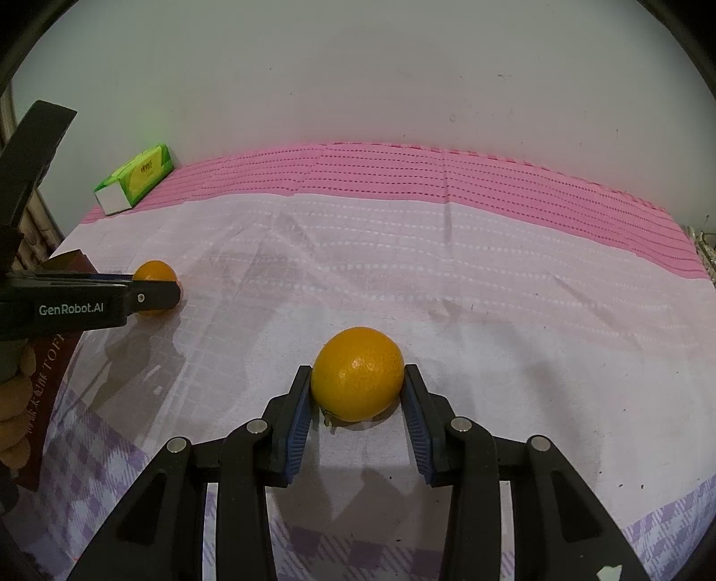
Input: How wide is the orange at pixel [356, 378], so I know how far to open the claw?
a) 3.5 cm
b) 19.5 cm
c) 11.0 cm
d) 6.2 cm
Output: a
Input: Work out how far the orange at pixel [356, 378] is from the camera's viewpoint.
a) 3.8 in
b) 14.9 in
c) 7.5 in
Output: a
